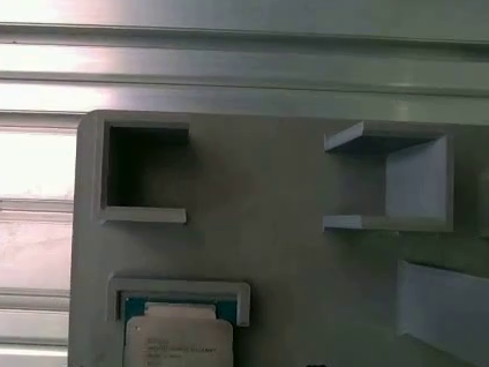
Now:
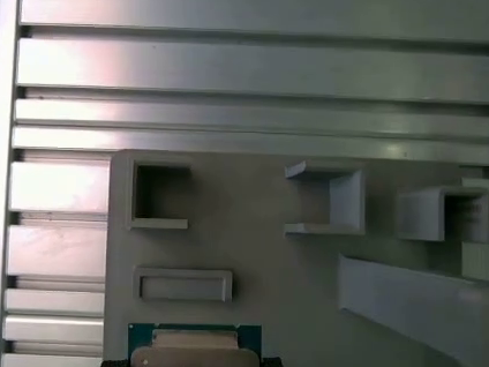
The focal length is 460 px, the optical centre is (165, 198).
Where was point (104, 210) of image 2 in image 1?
[70, 196]
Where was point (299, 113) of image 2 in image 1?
[342, 63]
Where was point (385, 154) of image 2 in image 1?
[462, 119]
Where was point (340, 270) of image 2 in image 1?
[401, 282]
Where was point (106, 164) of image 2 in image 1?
[73, 132]
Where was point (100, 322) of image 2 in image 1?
[64, 352]
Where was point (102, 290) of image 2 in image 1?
[66, 308]
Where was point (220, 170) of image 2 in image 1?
[234, 140]
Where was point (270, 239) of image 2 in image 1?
[303, 237]
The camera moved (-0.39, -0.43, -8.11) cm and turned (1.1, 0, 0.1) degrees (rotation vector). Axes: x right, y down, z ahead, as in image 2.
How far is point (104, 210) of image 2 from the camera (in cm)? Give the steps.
Same point in image 1: (70, 196)
Lens distortion: small
With the camera's turn undone = (70, 196) rotated by (-1.1, 0, -0.1) degrees = (70, 205)
Parallax in x = 70 - 104 = -34 px
Pixels from centre = 70 - 165 = -95 px
Depth = (focal length × move right - pixels from centre × move ahead) / parallax = (460 × (-0.39) - (-95) × (-8.11)) / (-34) = (-179.4 - 770.45) / (-34) = -949.85 / (-34) = 27.9 cm
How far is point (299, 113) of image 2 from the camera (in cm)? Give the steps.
Same point in image 1: (342, 63)
Lens distortion: small
With the camera's turn undone = (342, 63) rotated by (-1.1, 0, -0.1) degrees = (341, 72)
Parallax in x = 341 - 299 = 42 px
Pixels from centre = 341 - 165 = 176 px
Depth = (focal length × move right - pixels from centre × move ahead) / parallax = (460 × (-0.39) - 176 × (-8.11)) / 42 = (-179.4 - (-1427.36)) / 42 = 1247.96 / 42 = 29.7 cm
